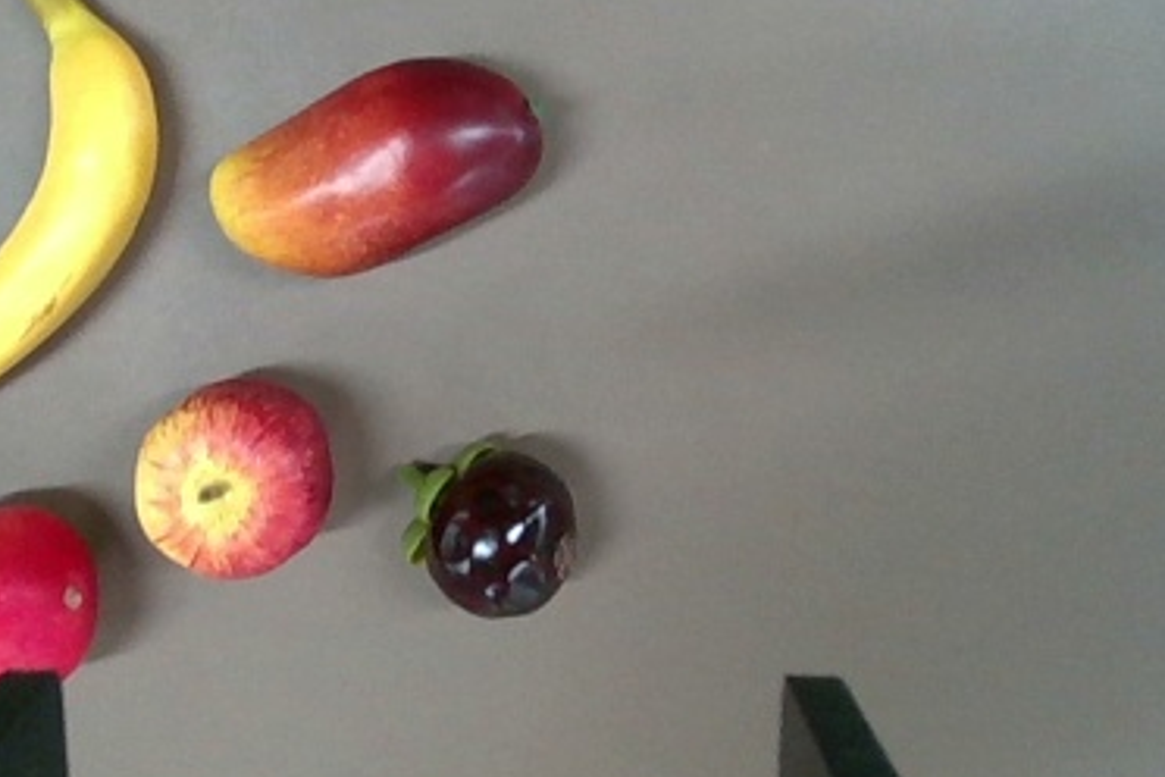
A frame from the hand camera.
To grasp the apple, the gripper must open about 6.8 centimeters.
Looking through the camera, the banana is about 45.3 centimeters away.
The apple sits 42.8 centimeters from the camera.
